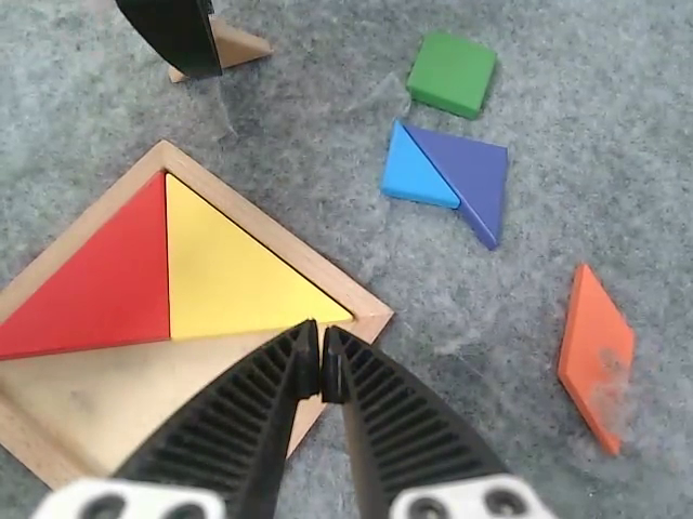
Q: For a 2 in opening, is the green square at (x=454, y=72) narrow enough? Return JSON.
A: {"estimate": true}
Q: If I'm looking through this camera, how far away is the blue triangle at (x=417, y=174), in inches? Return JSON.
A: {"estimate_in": 8.4}
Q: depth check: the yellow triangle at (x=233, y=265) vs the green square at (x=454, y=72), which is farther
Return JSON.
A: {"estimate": "green square"}
